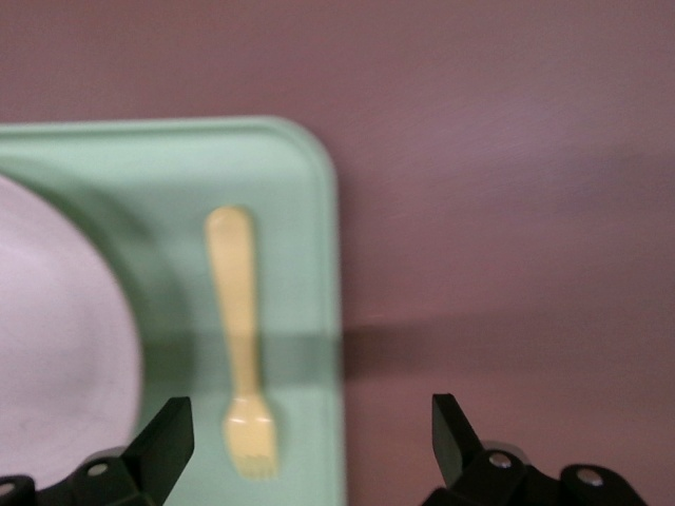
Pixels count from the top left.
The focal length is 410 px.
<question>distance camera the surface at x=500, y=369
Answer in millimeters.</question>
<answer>227</answer>
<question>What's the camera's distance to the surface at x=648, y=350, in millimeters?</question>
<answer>226</answer>
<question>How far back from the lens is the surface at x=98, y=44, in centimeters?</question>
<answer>19.4</answer>
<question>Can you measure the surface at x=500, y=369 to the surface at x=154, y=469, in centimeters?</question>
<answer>18.0</answer>
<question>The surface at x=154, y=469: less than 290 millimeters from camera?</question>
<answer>yes</answer>
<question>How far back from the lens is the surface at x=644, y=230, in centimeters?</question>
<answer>21.3</answer>
